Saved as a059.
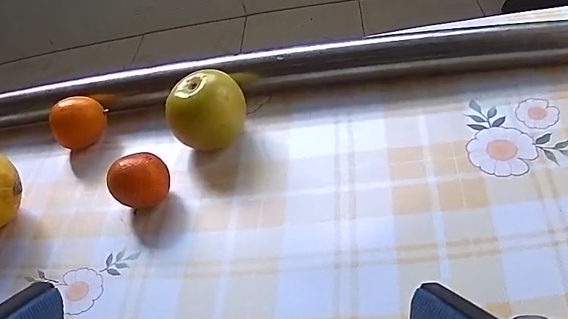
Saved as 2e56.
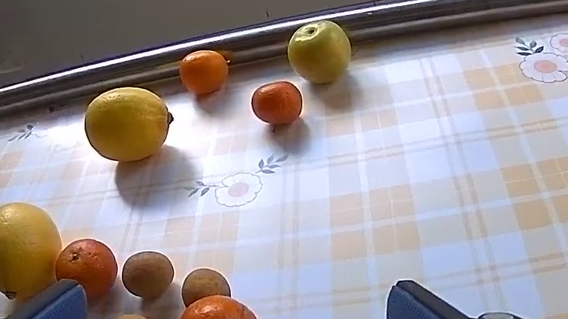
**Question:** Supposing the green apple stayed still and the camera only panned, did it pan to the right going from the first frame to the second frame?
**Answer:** No

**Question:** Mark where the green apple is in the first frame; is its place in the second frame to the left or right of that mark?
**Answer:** Right

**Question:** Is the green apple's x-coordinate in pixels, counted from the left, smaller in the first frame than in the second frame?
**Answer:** Yes

